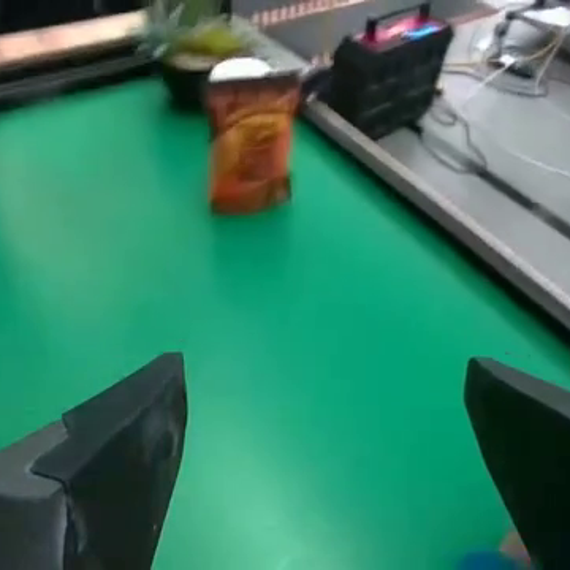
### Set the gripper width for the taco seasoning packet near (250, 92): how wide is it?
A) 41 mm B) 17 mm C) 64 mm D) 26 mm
C)

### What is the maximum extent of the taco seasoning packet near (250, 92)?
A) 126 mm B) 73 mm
A)

